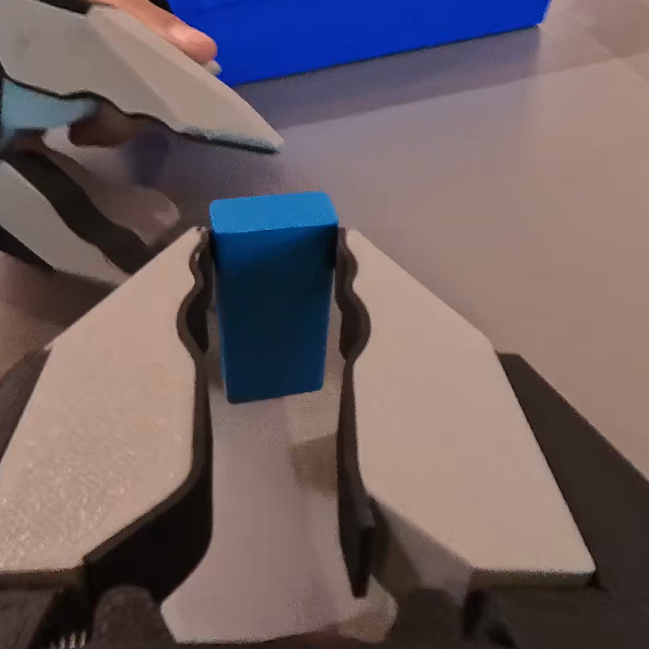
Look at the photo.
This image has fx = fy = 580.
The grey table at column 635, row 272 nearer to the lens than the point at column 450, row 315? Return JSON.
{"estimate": false}
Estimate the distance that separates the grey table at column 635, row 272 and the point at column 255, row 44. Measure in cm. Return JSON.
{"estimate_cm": 22.8}
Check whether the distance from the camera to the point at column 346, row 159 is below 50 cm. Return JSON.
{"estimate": true}
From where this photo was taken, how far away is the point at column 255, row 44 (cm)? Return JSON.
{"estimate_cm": 32.2}
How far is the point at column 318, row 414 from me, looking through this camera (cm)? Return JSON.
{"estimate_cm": 20.5}
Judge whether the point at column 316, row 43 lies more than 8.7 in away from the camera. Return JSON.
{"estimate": true}
